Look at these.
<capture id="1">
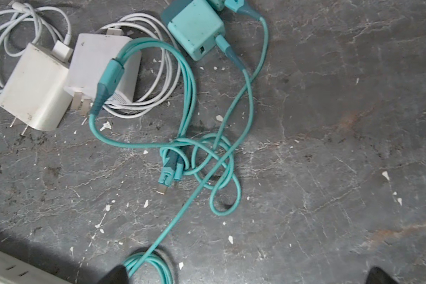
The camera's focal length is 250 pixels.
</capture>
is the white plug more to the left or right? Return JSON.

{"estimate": "left"}

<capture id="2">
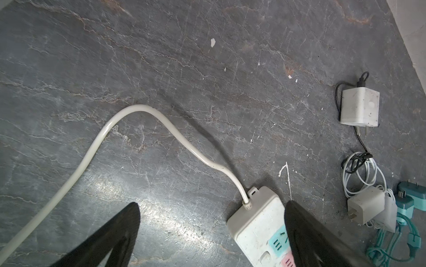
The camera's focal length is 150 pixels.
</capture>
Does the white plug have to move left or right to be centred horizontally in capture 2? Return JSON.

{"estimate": "left"}

